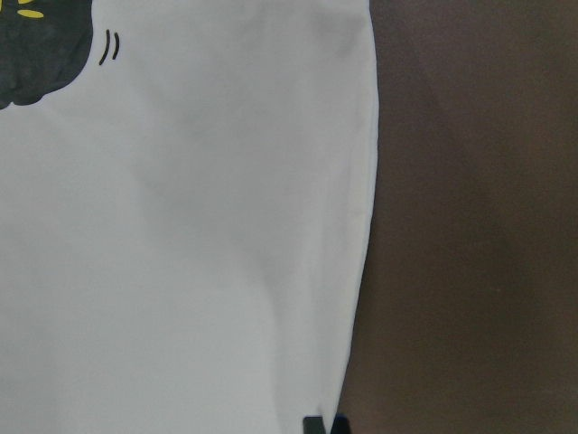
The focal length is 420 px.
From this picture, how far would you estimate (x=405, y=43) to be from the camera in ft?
0.72

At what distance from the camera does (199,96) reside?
246 mm

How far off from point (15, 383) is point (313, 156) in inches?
9.42

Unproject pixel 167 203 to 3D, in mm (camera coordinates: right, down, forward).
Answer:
(-73, -7, 248)

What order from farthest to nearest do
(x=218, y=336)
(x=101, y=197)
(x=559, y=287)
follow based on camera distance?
(x=101, y=197) → (x=218, y=336) → (x=559, y=287)

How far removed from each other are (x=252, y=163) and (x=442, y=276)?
119 mm

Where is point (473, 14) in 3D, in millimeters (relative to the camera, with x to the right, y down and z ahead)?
(94, -103, 213)

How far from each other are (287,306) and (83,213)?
0.14m

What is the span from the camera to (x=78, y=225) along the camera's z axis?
261 mm

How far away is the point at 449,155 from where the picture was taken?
8.41 inches

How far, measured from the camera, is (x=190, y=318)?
0.24 m

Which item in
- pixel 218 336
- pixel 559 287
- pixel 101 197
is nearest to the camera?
pixel 559 287

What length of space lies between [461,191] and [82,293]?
0.23m

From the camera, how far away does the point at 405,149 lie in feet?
0.72

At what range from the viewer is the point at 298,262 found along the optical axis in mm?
226

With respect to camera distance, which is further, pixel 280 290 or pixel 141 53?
pixel 141 53

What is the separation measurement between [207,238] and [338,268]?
0.08 metres

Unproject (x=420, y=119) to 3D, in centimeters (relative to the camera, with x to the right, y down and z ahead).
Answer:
(6.8, -5.0, 21.7)

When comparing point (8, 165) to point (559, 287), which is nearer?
point (559, 287)

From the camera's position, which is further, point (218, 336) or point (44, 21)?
point (44, 21)

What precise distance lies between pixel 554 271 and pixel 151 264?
0.708ft

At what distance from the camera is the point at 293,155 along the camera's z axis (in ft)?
0.76

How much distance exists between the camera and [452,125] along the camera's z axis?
0.21 meters
